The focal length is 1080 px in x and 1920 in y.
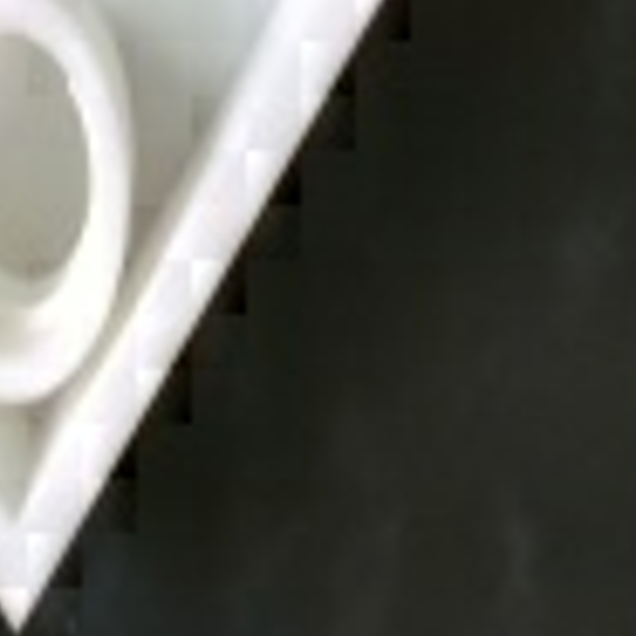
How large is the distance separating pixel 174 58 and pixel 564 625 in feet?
0.286

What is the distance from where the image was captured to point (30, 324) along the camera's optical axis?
150mm

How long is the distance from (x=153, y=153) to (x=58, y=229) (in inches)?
0.64

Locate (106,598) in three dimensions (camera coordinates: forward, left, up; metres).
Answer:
(0.179, 0.036, -0.027)

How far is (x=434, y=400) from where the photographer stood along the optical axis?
183 mm

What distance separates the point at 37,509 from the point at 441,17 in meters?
0.077

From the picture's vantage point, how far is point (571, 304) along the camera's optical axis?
0.184 m

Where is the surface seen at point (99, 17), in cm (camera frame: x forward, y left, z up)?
(15.9, 3.3, 2.5)

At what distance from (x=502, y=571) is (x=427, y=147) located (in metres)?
0.044

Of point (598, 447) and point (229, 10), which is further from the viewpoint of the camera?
point (598, 447)

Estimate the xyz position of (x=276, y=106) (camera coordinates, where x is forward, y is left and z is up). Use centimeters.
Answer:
(14.3, 0.5, 1.6)

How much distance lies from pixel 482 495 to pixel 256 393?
0.040 m

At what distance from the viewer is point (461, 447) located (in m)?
0.185

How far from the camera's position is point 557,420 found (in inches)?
7.35

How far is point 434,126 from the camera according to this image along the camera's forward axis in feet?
0.580

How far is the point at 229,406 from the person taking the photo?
0.178m

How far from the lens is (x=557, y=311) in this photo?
0.604 ft

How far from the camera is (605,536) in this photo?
0.626 ft

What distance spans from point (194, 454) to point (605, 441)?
0.227 feet

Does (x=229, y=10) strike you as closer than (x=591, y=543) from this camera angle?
Yes
